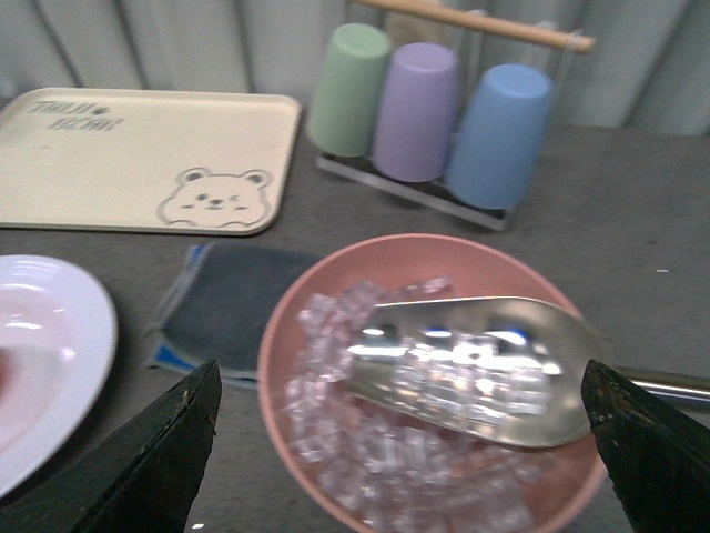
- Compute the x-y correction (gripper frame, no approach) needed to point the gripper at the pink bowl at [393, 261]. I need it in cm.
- 1.9cm right and 8.6cm down
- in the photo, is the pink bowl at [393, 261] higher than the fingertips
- yes
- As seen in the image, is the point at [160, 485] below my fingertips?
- yes
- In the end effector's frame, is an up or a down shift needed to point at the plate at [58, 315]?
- down
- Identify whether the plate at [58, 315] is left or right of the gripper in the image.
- left
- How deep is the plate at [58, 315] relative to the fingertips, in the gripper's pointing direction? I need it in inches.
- 8.9in
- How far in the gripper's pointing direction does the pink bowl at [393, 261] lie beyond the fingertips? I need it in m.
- 0.208m
